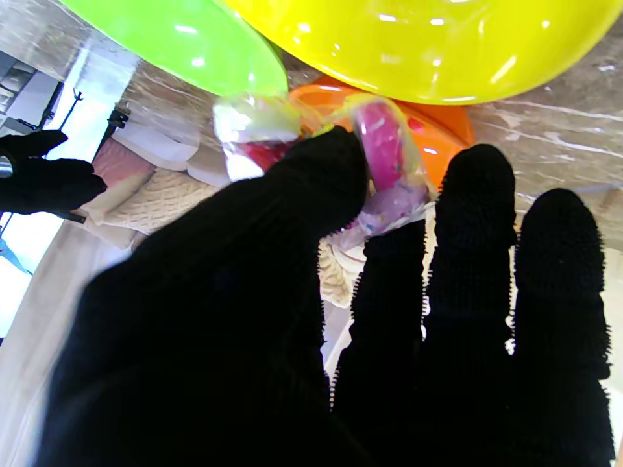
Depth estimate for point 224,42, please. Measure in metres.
~0.228 metres
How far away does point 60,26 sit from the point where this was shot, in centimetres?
~43.5 centimetres
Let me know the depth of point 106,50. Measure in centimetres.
~44.4 centimetres
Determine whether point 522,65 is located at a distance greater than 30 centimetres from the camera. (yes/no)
No
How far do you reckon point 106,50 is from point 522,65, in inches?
~18.8 inches
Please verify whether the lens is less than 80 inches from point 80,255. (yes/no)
Yes
